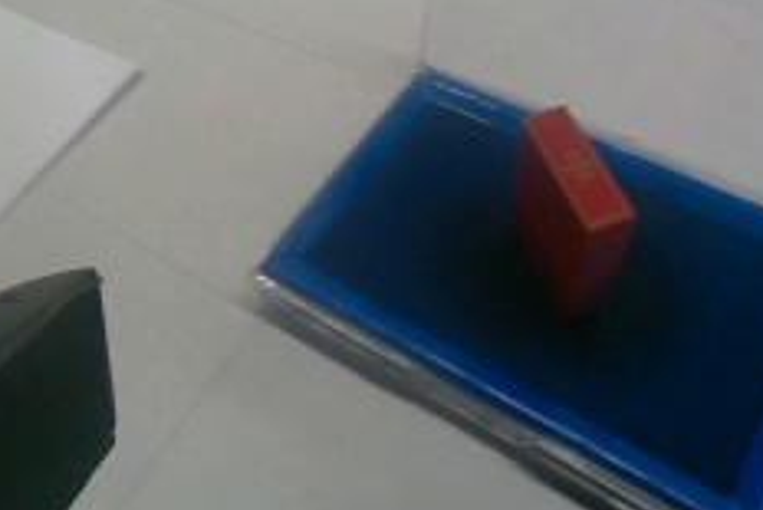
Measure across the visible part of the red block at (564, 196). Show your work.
Real size ≈ 4.1 cm
Edges: (528, 121), (607, 287)
Size in pixels = √((607 − 528)² + (287 − 121)²) = 184 px
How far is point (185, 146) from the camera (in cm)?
23.6
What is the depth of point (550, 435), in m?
0.162
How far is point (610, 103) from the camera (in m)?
0.229
